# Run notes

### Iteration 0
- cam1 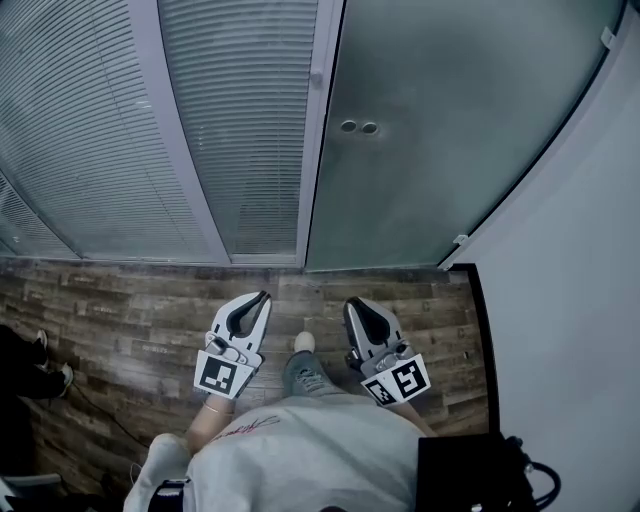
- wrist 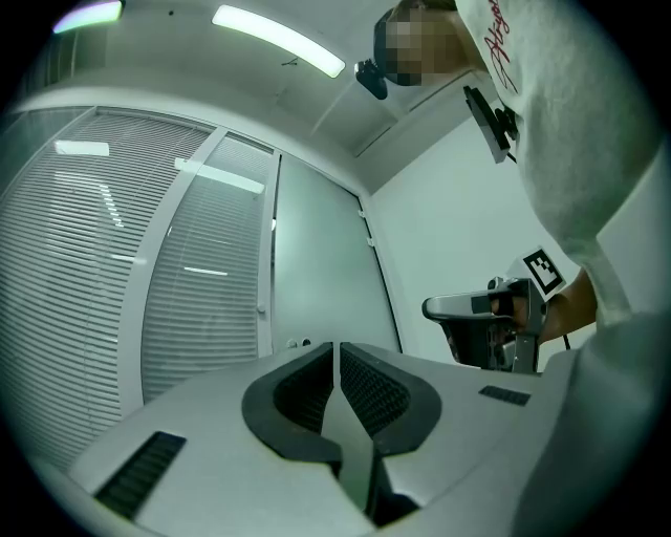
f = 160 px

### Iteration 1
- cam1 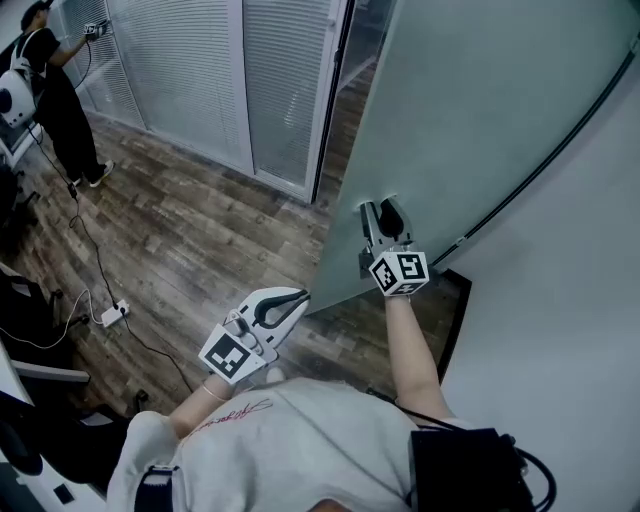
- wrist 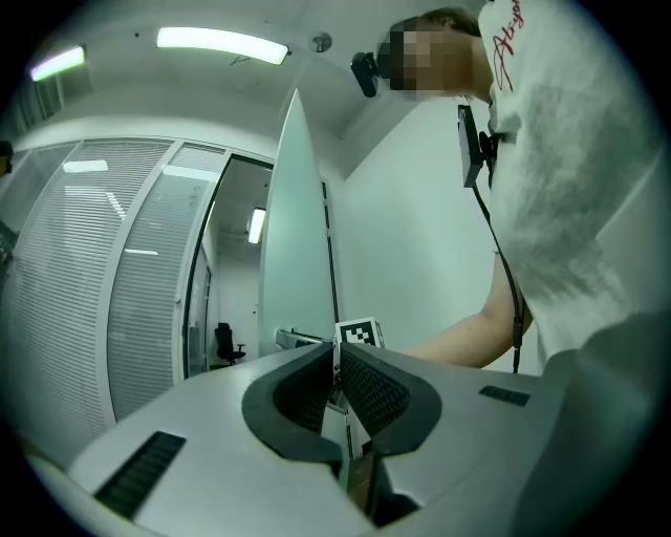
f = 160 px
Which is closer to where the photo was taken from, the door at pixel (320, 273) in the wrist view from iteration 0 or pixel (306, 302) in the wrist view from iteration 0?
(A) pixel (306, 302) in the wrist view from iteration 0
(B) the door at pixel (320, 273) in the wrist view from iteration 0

A

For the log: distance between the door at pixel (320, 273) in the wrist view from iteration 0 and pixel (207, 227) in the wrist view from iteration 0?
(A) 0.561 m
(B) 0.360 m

A

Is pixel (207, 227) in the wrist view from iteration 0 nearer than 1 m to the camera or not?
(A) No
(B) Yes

B

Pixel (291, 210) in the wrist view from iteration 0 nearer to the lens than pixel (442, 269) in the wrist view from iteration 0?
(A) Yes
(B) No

A

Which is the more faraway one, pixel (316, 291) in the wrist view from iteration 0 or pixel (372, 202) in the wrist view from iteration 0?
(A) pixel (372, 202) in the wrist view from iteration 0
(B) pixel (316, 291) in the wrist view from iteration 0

A

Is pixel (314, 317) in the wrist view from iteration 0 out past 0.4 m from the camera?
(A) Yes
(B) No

A

